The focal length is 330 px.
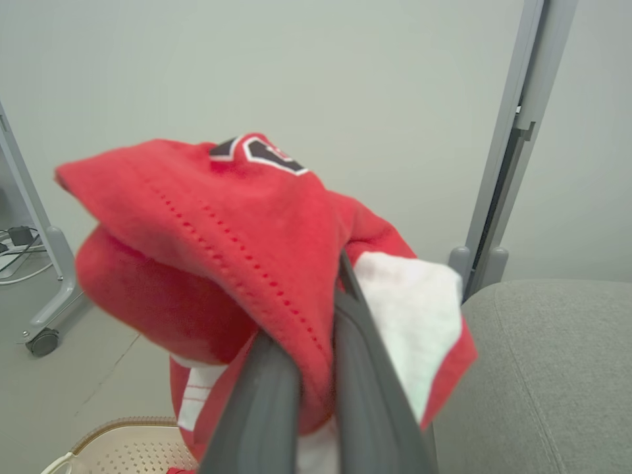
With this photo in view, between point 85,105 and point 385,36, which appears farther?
point 85,105

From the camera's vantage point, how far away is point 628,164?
1.781 feet

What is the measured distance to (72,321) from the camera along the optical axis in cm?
81.6

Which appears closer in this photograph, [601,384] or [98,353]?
[601,384]

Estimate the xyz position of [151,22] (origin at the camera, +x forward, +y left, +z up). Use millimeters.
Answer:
(516, 271, 353)

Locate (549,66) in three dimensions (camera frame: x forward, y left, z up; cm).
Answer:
(48.7, -37.1, 27.1)

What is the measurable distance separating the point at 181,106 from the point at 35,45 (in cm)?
28.0

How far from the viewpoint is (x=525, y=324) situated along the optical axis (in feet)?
1.152

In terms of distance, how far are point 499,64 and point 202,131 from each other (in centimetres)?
52.1

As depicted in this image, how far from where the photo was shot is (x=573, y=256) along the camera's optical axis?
0.654 m

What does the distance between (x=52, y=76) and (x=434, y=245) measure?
0.806 m

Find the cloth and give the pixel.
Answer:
[218,231]

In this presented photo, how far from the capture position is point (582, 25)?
0.450 metres

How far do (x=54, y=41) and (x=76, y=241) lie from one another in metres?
0.438

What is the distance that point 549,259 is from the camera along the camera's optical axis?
66.5cm

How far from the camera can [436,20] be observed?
47.4 centimetres

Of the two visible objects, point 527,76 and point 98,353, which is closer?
point 527,76

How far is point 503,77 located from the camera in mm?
502
